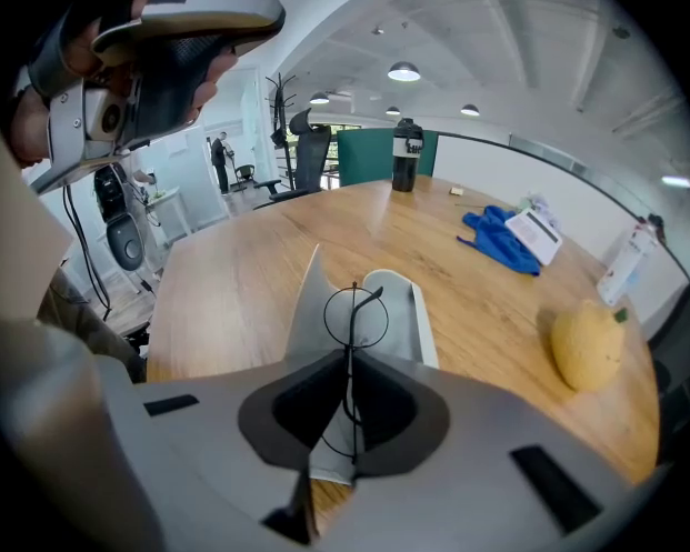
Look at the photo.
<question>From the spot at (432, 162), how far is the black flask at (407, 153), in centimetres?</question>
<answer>around 41.6 centimetres</answer>
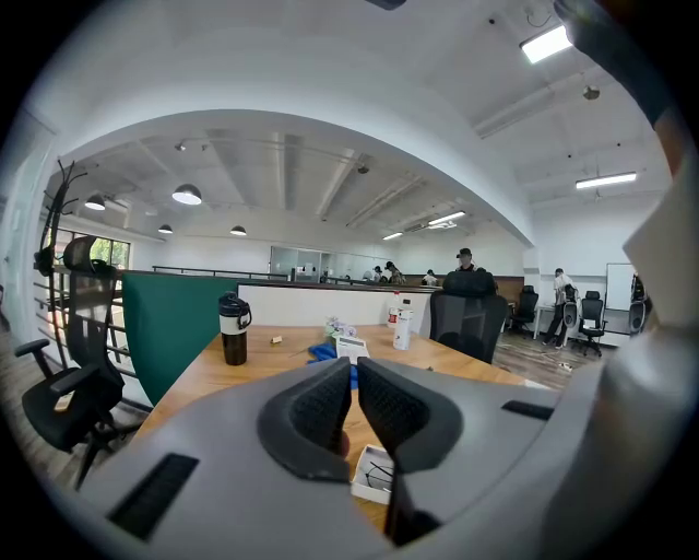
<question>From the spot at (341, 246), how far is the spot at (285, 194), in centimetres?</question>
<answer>around 255.5 centimetres</answer>
